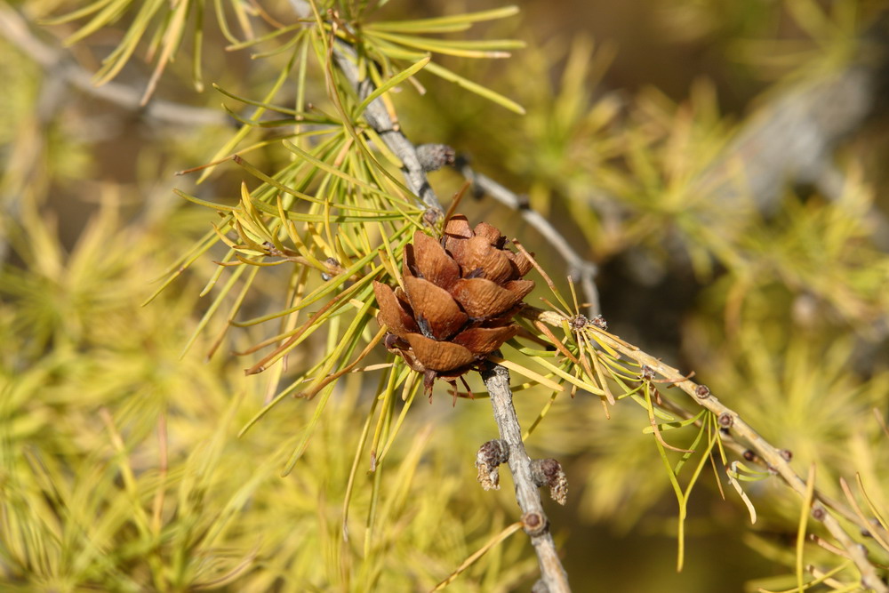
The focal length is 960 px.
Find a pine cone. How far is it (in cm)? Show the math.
Pixel: (453, 299)
Endpoints: (409, 363), (500, 235)
Span in pixels = sqrt((500 - 409)^2 + (363 - 235)^2) = 157 px
Actual span: about 2.2 cm
Distance from the camera = focal length * actual span / span in pixels = 960 * 2.2 / 157 = 13.5 cm
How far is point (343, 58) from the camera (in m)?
0.167
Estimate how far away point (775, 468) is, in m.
0.140
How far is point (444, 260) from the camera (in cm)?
13.4
